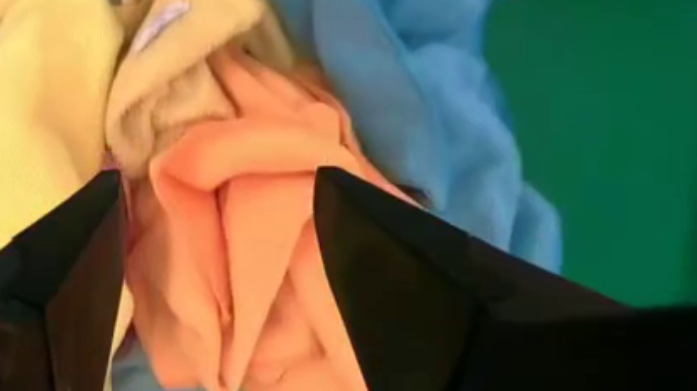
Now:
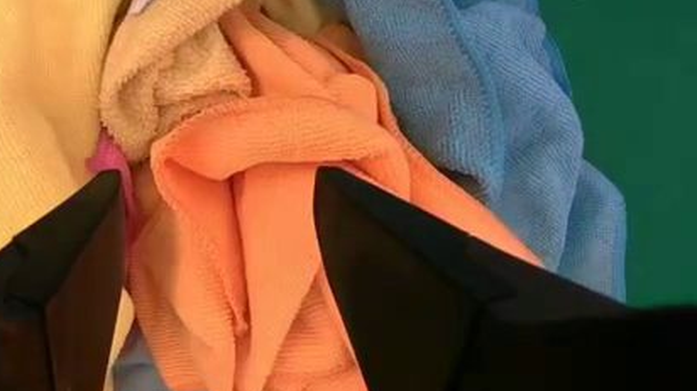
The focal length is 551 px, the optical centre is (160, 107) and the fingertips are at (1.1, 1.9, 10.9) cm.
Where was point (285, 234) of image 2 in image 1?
[263, 237]
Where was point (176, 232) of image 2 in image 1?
[170, 238]
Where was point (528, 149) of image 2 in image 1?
[472, 170]
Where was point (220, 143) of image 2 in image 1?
[208, 158]
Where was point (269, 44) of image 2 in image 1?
[250, 78]
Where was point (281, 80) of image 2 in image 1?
[259, 108]
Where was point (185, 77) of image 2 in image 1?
[178, 105]
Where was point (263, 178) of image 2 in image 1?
[244, 188]
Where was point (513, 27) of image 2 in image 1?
[457, 67]
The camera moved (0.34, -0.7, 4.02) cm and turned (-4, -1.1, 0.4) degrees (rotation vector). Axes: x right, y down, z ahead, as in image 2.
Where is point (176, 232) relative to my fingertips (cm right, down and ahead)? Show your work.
In image 1: (170, 238)
Lens distortion: small
Corrected for the turn = (170, 238) rotated by (4, 1.1, -0.4) degrees = (181, 198)
Parallax in y = 198 - 232 = -34 px
Pixels from centre = 198 - 107 = 91 px
Depth = (focal length * move down - pixels from centre * move ahead) / parallax = (551 * (-0.7) - 91 * 4.02) / (-34) = (-385.7 - 365.82) / (-34) = -751.52 / (-34) = 22.1 cm
Right of the camera = (x - centre x) * depth / focal length = (176 - 160) * 22.1 / 551 = 0.6 cm
Down from the camera = (y - centre y) * depth / focal length = (232 - 107) * 22.1 / 551 = 5.0 cm
From the fingertips = (right, down, depth) - fingertips = (0.6, 5.0, 22.1) - (1.1, 1.9, 10.9) = (-0.5, 3.1, 11.2) cm
Between the fingers? no
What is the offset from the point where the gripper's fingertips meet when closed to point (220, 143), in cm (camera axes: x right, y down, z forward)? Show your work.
In image 1: (208, 158)
Lens distortion: small
Corrected for the turn = (208, 158) rotated by (4, 1.1, -0.4) degrees = (219, 119)
Parallax in y = 119 - 143 = -24 px
Pixels from centre = 119 - 107 = 12 px
Depth = (focal length * move down - pixels from centre * move ahead) / parallax = (551 * (-0.7) - 12 * 4.02) / (-24) = (-385.7 - 48.24) / (-24) = -433.94 / (-24) = 18.1 cm
Right of the camera = (x - centre x) * depth / focal length = (220 - 160) * 18.1 / 551 = 2.0 cm
Down from the camera = (y - centre y) * depth / focal length = (143 - 107) * 18.1 / 551 = 1.2 cm
From the fingertips = (right, down, depth) - fingertips = (2.0, 1.2, 18.1) - (1.1, 1.9, 10.9) = (0.9, -0.7, 7.2) cm
Between the fingers? no
